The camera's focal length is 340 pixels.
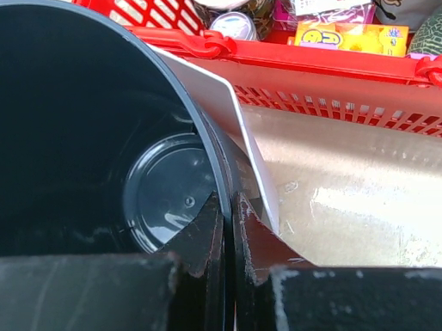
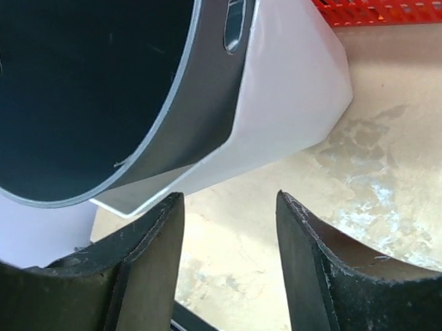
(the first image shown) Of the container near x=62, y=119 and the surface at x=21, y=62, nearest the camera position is the surface at x=21, y=62.
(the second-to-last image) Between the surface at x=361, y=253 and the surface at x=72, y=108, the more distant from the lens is the surface at x=361, y=253.
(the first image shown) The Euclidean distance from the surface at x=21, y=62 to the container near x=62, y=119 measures 2 inches.
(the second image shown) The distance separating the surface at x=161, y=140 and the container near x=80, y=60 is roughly 7 inches.
